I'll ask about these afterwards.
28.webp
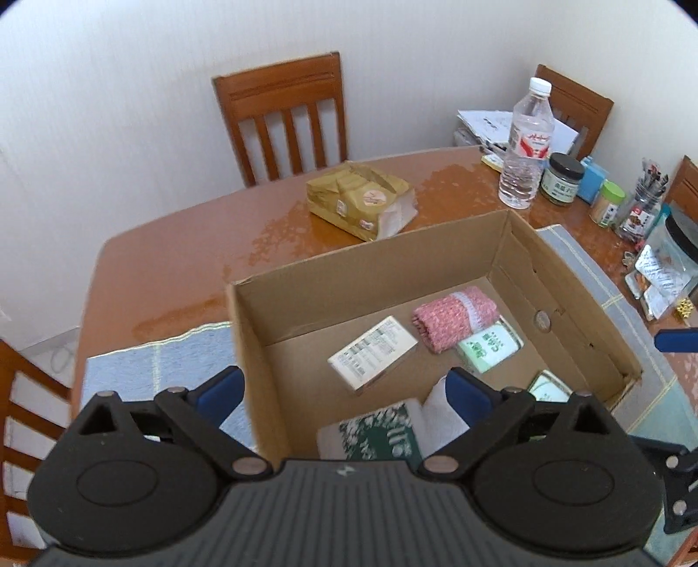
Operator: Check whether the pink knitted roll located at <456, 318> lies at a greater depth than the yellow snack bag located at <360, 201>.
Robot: No
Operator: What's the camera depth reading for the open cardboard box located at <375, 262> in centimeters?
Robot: About 27.4 cm.
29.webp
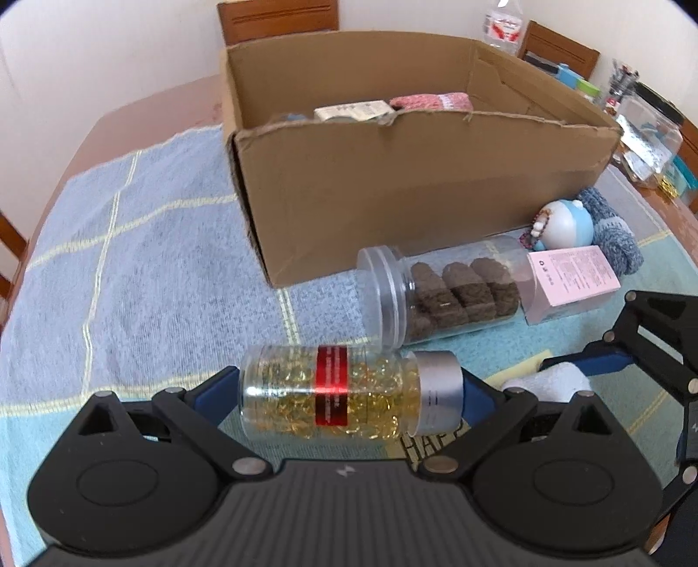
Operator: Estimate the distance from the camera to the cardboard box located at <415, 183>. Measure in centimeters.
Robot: 14.8 cm, roughly.
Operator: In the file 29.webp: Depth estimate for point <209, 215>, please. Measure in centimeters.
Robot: 21.9 cm from the camera.
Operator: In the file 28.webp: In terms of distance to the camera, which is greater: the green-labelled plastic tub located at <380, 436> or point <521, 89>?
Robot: That's point <521, 89>.
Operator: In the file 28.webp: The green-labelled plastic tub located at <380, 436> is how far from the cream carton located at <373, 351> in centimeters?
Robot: Roughly 8.4 cm in a straight line.
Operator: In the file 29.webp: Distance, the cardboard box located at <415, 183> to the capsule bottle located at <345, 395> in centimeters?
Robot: That's roughly 10.2 cm.
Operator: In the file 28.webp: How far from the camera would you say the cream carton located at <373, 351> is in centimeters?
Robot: Estimated at 28.1 cm.
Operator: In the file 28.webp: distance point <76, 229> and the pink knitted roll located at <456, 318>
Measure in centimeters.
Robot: I'd say 116.0 cm.
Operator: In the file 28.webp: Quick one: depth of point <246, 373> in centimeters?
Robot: 18.9 cm, roughly.
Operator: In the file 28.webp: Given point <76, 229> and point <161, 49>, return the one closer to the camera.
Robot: Point <161, 49>, I think.
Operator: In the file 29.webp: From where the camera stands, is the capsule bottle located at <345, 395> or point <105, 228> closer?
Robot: The capsule bottle located at <345, 395> is nearer.
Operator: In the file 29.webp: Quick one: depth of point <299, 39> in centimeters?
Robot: 22.2 cm or so.
